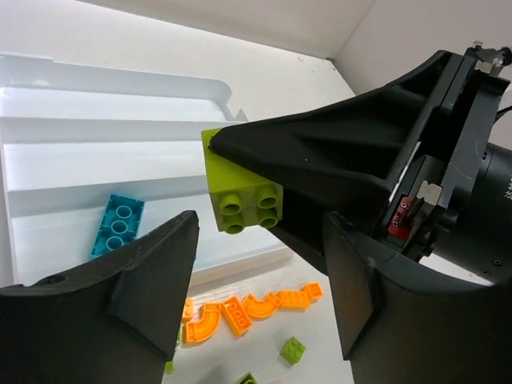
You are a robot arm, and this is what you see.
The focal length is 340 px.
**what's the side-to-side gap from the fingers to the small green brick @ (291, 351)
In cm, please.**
right 1.9cm

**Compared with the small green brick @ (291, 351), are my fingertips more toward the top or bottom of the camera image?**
top

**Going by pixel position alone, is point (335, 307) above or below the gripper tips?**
below

